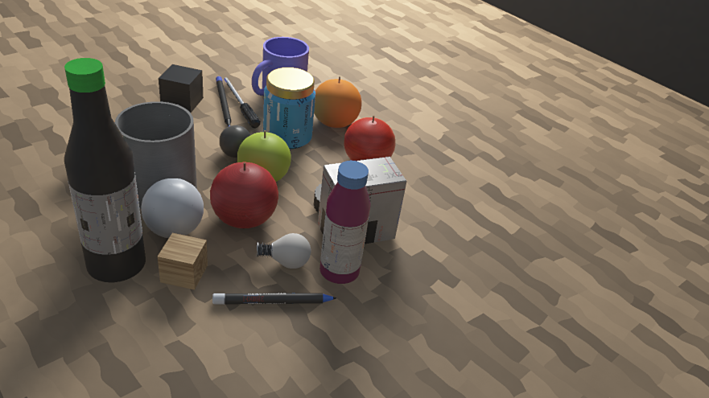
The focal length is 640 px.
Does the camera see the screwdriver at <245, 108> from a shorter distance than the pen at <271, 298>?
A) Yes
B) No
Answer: B
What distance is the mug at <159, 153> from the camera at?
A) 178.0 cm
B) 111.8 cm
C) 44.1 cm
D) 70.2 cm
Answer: D
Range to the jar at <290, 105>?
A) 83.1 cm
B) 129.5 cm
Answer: A
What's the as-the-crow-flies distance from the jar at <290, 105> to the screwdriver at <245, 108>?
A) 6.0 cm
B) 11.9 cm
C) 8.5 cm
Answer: B
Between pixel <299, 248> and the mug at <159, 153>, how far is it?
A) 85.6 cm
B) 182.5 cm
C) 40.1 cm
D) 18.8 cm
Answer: D
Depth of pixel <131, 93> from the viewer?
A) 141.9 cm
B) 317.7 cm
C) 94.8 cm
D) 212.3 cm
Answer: C
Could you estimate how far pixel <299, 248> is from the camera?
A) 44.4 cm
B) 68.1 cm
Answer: B
